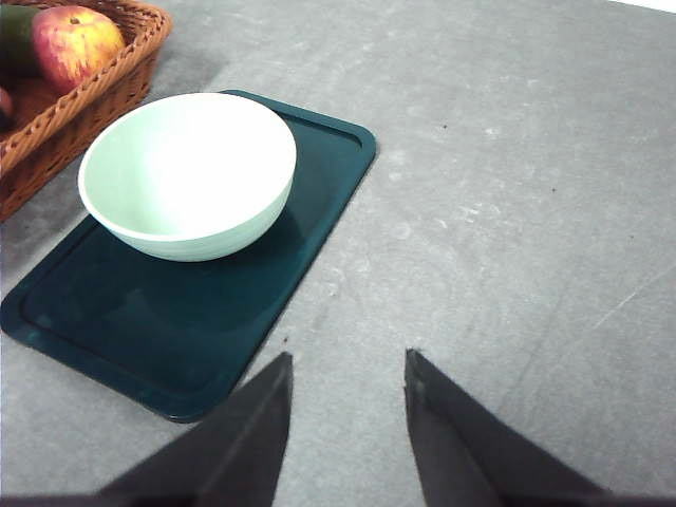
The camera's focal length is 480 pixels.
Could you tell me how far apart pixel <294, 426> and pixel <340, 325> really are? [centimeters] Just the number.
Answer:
6.7
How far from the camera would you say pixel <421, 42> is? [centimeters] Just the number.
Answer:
49.5
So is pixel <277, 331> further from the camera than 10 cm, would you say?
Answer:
Yes
